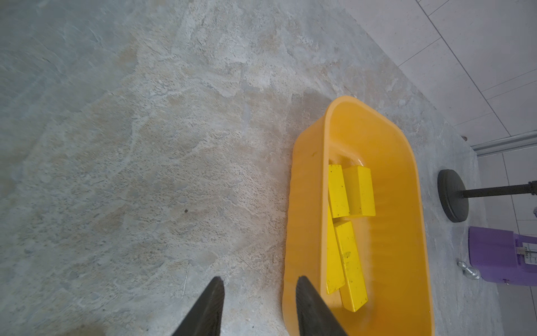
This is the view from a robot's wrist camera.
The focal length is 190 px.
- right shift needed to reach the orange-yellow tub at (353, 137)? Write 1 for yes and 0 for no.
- 1
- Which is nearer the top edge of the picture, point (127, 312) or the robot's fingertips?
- the robot's fingertips
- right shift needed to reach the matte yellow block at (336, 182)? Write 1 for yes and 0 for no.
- 1
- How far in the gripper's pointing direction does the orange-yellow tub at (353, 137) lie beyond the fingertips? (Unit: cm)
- 17.7 cm
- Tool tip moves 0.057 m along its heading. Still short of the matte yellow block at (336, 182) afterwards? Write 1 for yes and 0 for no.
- 1
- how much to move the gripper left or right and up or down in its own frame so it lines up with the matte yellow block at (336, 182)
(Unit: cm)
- right 9.0 cm, then down 2.1 cm
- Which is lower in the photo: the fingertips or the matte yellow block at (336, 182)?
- the fingertips
